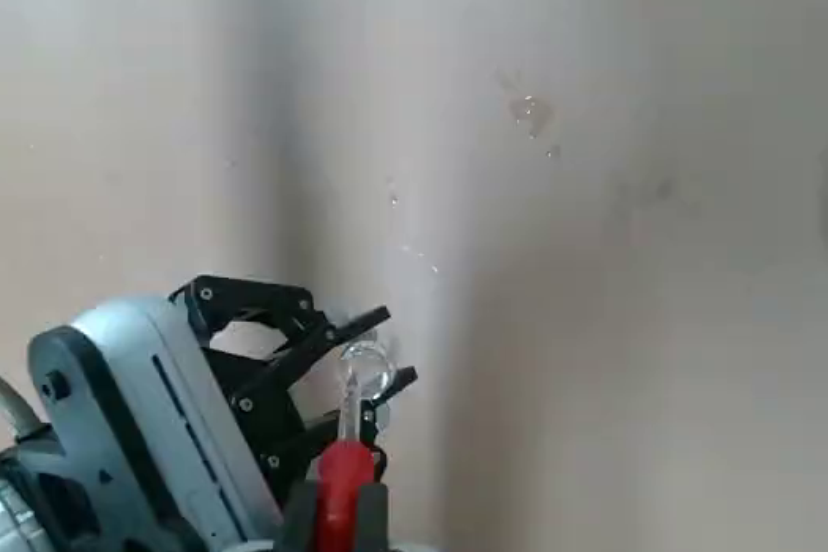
To aim straight at the red-bulbed dropper at pixel (344, 469), how far up or down in the end effector's frame should the gripper travel?
11 mm up

